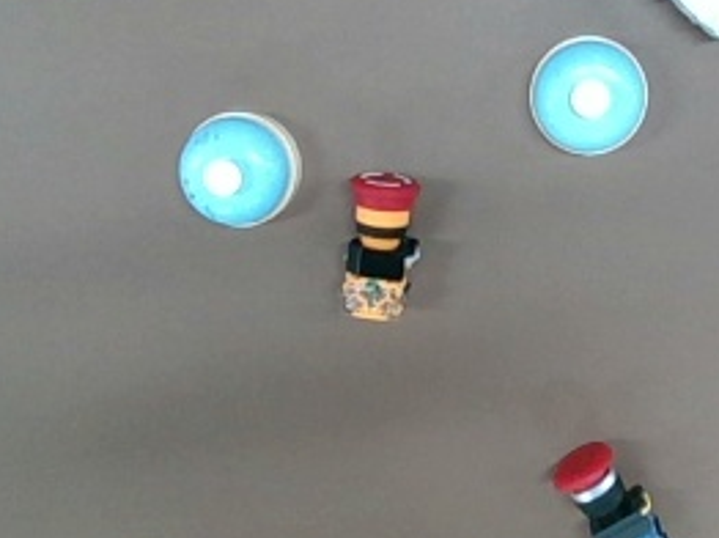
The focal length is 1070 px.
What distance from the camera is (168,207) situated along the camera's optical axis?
24.55 inches

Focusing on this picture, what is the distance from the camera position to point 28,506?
2.227ft

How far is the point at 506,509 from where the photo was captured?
24.61 inches

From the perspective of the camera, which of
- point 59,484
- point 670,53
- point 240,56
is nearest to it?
point 670,53

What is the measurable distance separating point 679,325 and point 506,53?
181 millimetres

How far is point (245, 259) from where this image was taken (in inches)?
24.48

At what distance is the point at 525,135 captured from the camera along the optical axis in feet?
1.90

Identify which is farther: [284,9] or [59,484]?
[59,484]

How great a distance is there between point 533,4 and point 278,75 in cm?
14.6

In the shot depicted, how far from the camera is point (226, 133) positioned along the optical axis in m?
0.57

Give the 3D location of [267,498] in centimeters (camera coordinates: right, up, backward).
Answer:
(-5.2, -13.5, -65.0)

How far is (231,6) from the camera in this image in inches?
23.35

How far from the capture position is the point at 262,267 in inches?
24.45

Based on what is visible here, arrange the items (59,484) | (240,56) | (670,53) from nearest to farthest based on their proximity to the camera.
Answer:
1. (670,53)
2. (240,56)
3. (59,484)

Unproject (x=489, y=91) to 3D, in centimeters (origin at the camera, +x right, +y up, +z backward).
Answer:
(7.2, 9.7, -57.7)

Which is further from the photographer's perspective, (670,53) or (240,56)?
(240,56)

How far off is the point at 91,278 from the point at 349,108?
7.11 inches

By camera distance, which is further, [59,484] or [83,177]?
[59,484]

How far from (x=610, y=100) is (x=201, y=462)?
0.32 metres

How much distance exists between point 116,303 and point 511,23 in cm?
27.8

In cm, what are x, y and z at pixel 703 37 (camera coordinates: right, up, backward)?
(18.5, 12.5, -54.8)

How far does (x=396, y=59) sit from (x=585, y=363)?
7.94 inches

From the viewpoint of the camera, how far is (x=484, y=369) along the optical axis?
0.61 meters
